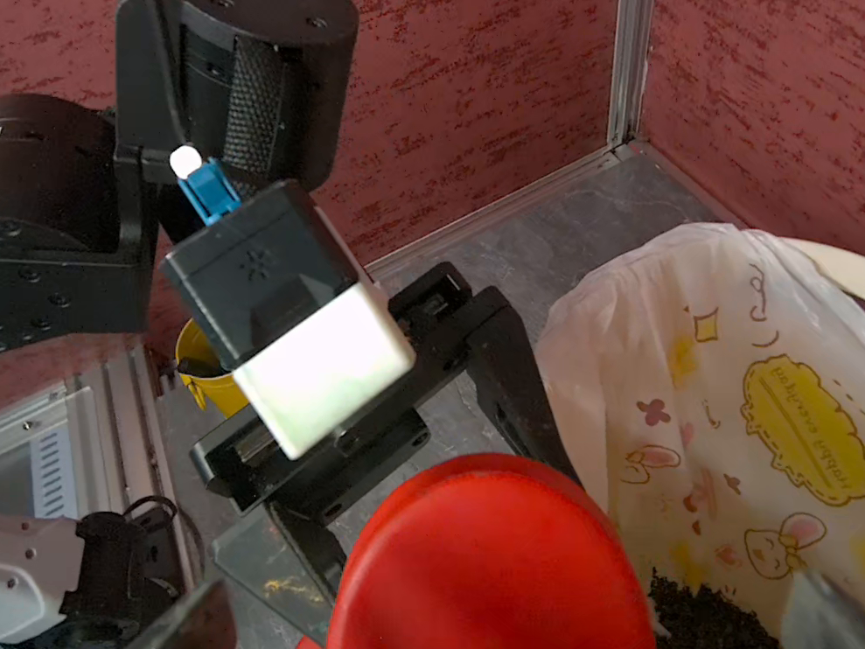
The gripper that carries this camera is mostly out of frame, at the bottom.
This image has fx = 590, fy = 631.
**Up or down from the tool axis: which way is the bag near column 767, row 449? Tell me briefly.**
It's down.

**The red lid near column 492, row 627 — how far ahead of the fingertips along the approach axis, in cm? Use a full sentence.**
The approach depth from the fingertips to the red lid near column 492, row 627 is about 1.1 cm.

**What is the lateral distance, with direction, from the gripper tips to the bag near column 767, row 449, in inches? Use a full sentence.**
Measured left/right from the fingertips, the bag near column 767, row 449 sits 7.0 in to the right.

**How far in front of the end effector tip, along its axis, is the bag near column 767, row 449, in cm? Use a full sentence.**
In the pointing direction, the distance still to close between the jaws and the bag near column 767, row 449 is 25.3 cm.

